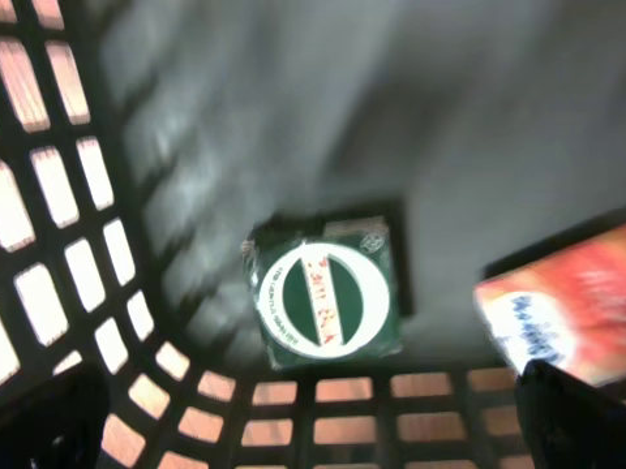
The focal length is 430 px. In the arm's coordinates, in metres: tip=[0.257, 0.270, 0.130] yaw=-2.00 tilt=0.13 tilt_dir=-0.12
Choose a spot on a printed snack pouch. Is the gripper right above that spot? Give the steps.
Printed snack pouch: at (605, 310)
Spot straight below the gripper: (315, 249)
Error right in the image ≈ 0.111 m
Error up in the image ≈ -0.015 m
Image right, in the arm's axes = (cos(yaw), sin(yaw)) = (cos(-2.00), sin(-2.00)) = (-0.416, -0.909)
Image up, in the arm's axes = (-sin(yaw), cos(yaw)) = (0.909, -0.416)
Move = error right * image right + error up * image up = 0.111 * (-0.416, -0.909) + (-0.015) * (0.909, -0.416) = (-0.060, -0.095) m
New position = tip + move = (0.257, 0.270) + (-0.060, -0.095) = (0.197, 0.175) m
Length of the move = sqrt((-0.060)^2 + (-0.095)^2) = 0.112 m
Lined up (within 0.02 m)? 0.112 >= 0.02, so no
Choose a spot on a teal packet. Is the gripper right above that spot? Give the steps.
Teal packet: at (321, 274)
Spot straight below the gripper: (315, 249)
Error right in the image ≈ 0.003 m
Error up in the image ≈ -0.011 m
Image right, in the arm's axes = (cos(yaw), sin(yaw)) = (cos(-2.00), sin(-2.00)) = (-0.416, -0.909)
Image up, in the arm's axes = (-sin(yaw), cos(yaw)) = (0.909, -0.416)
Move = error right * image right + error up * image up = 0.003 * (-0.416, -0.909) + (-0.011) * (0.909, -0.416) = (-0.011, 0.002) m
New position = tip + move = (0.257, 0.270) + (-0.011, 0.002) = (0.246, 0.272) m
Length of the move = sqrt((-0.011)^2 + 0.002^2) = 0.011 m
Lined up (within 0.02 m)? 0.011 < 0.02, so yes
